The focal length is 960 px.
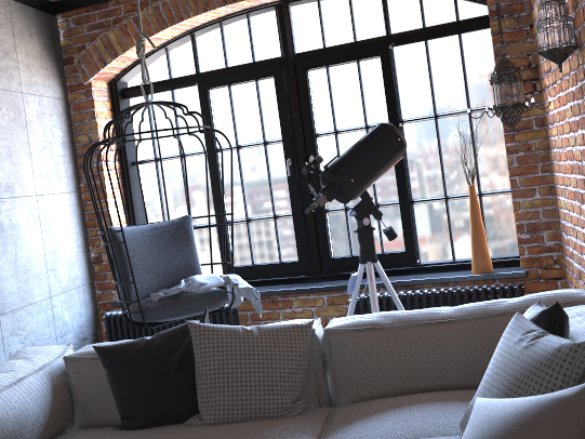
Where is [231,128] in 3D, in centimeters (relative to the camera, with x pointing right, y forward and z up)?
(-283, 4471, 427)

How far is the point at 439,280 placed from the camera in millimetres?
5808

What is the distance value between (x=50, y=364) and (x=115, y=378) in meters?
0.39

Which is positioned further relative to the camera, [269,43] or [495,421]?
[269,43]

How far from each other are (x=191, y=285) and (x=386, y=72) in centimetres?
210

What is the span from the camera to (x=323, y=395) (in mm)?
3691

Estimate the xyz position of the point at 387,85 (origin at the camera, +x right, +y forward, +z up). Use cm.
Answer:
(61, 616, 86)

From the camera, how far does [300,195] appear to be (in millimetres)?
6529

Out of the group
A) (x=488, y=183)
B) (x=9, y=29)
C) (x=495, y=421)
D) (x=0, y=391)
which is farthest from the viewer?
(x=488, y=183)

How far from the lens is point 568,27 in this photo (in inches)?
157

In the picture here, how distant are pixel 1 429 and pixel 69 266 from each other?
11.3 feet

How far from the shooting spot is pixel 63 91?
271 inches

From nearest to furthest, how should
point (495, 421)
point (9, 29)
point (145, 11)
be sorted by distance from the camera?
point (495, 421), point (9, 29), point (145, 11)

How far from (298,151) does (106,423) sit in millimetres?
3101

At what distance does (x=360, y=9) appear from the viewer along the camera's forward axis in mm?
43910

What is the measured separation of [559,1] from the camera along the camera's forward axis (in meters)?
4.00

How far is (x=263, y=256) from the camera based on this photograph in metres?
44.9

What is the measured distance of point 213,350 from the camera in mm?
3450

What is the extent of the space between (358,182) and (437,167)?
39.2 meters

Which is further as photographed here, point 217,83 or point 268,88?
point 268,88

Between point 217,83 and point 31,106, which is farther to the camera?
point 217,83

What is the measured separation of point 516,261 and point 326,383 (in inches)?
98.9

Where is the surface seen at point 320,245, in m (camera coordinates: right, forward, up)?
(0.19, 6.48, -0.18)
